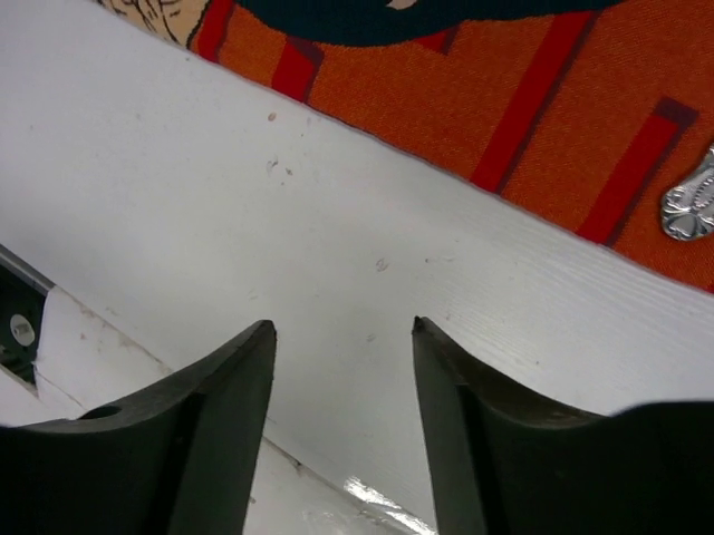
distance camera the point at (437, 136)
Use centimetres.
Looks like 21.5 centimetres.

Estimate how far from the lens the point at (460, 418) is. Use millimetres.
About 84 millimetres.

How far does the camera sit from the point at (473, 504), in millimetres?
It's about 75 millimetres away.

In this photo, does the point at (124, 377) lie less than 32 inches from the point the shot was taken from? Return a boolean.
True

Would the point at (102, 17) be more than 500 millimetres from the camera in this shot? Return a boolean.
False

